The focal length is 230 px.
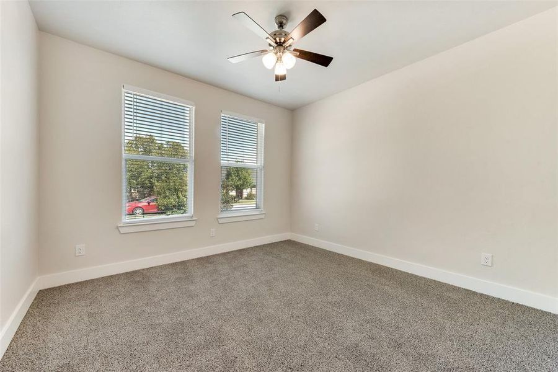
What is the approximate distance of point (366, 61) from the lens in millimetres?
2748

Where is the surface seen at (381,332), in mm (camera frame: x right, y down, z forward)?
(748, 1068, 1689)

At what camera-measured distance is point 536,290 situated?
206cm

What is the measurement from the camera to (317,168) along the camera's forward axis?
13.4 feet

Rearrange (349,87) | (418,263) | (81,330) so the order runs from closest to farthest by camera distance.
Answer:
(81,330) < (418,263) < (349,87)

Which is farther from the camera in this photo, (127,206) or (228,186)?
(228,186)

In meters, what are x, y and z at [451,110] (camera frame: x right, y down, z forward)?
(1.89, -0.83, 2.55)

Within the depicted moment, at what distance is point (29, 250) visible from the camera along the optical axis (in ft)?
6.68

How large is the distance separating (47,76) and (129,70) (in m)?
0.75

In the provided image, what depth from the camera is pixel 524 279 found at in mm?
2119

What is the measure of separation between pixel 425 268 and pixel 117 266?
11.8 feet

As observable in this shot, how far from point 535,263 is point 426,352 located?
4.94 feet

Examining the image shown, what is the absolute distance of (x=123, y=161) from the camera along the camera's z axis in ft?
8.98

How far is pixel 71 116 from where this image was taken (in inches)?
95.7

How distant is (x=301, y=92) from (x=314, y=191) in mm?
1666

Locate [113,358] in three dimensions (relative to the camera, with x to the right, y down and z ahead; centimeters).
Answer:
(-100, 105, 141)

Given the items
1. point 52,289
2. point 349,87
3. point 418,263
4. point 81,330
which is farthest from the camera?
point 349,87

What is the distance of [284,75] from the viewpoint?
231cm

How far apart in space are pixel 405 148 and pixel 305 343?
2491mm

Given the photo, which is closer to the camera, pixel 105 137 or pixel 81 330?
pixel 81 330

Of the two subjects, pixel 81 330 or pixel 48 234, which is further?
pixel 48 234

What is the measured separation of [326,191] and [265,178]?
1.10 m

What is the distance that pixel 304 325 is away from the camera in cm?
177
